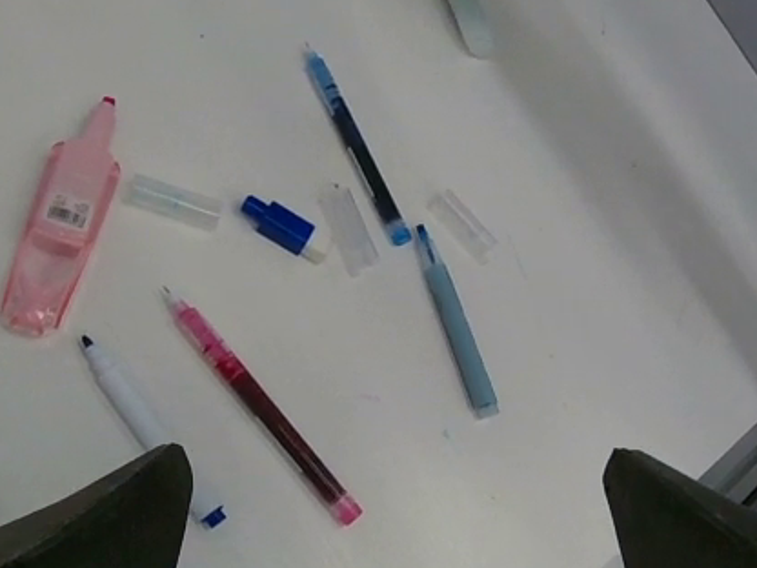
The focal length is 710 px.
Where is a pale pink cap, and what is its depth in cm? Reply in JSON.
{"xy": [57, 237], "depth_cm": 26.7}
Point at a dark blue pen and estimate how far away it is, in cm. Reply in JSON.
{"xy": [359, 141], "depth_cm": 36.6}
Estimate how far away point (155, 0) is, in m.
0.343
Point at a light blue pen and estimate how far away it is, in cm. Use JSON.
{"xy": [457, 319], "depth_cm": 35.3}
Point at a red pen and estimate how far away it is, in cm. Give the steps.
Location: (262, 410)
Opposite edges: (166, 290), (354, 522)
Apparent span = sqrt((354 - 166)^2 + (522 - 290)^2) = 299 px
Physical span ≈ 12.3 cm
Depth = focal length * physical span / apparent span = 710 * 12.3 / 299 = 29.2 cm
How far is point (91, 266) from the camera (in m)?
0.281
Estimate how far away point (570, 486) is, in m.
0.359
